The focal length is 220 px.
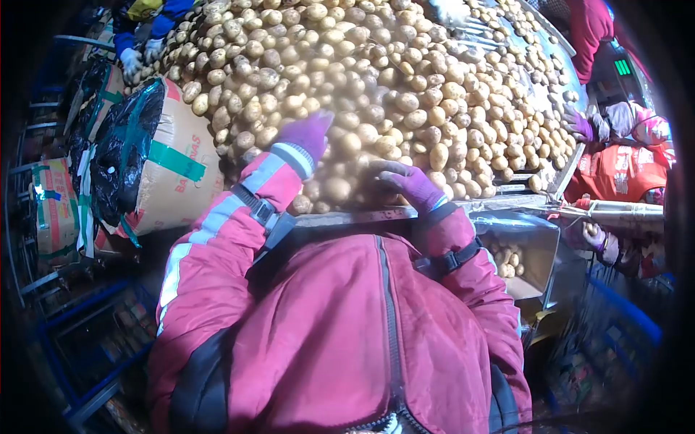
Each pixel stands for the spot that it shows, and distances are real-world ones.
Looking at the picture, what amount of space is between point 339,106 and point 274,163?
9.11 inches

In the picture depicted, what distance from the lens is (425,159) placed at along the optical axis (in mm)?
467

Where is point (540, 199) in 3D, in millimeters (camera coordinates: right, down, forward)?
(554, -57, 433)

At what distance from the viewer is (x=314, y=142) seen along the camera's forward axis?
1.348 ft

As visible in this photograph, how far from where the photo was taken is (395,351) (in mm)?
146

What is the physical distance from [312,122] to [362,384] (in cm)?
43.7

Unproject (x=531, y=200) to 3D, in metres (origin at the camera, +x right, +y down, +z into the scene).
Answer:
(0.510, -0.052, 0.438)

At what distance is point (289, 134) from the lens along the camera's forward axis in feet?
1.400

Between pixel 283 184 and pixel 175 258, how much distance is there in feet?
0.642

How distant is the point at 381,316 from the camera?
0.180m

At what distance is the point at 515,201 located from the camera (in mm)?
445

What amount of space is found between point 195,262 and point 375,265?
22.0 centimetres

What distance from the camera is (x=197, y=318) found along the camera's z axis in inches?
7.00

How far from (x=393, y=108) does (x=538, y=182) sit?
47.5 cm

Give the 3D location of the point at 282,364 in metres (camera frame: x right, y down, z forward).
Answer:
(-0.049, 0.118, 0.150)

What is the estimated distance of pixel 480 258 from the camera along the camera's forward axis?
324mm

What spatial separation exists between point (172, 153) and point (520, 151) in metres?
0.823

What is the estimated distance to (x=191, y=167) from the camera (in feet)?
1.297
